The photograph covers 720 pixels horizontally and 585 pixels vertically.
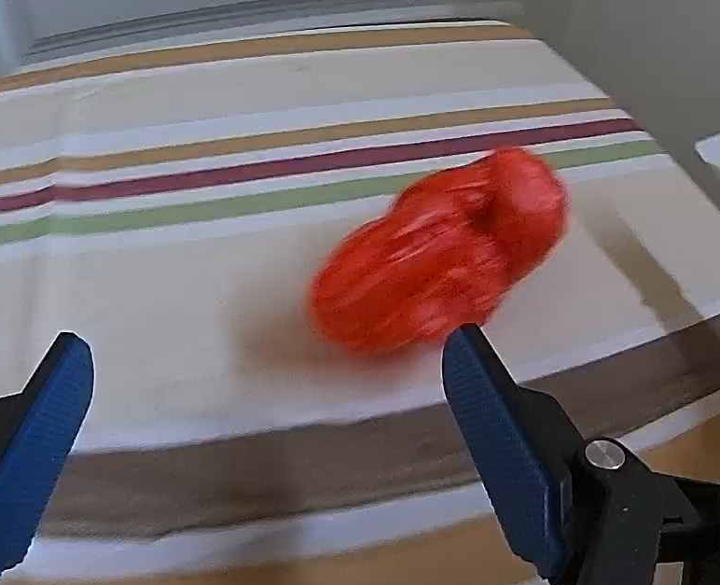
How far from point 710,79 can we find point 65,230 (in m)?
0.66

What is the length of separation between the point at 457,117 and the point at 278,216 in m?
0.11

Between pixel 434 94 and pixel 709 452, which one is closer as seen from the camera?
pixel 709 452

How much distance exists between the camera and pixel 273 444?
15.8cm

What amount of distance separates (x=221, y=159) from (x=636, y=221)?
184mm

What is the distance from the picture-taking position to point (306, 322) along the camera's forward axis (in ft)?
0.61

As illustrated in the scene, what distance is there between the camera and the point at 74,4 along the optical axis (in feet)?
1.59

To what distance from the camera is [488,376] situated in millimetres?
103

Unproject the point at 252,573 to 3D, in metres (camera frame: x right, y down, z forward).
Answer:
(-0.025, 0.074, 0.134)

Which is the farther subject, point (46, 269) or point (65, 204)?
point (65, 204)

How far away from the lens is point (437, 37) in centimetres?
32.3

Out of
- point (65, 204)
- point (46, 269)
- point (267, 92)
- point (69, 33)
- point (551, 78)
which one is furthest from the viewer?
point (69, 33)

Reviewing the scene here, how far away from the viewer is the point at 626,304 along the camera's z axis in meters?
0.20

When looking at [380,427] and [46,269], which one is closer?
[380,427]

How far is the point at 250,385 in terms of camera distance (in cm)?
17.0

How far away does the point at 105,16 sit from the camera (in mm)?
510

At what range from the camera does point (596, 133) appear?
0.27 meters

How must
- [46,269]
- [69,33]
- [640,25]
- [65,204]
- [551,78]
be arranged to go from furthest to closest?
[640,25] → [69,33] → [551,78] → [65,204] → [46,269]

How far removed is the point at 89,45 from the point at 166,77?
13.84 inches

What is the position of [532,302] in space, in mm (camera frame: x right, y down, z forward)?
(61, 5, 197)

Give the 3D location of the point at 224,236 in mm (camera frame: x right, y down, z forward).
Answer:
(-50, -20, 208)

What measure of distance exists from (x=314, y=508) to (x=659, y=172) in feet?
0.72

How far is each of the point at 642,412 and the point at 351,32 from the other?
10.52 inches
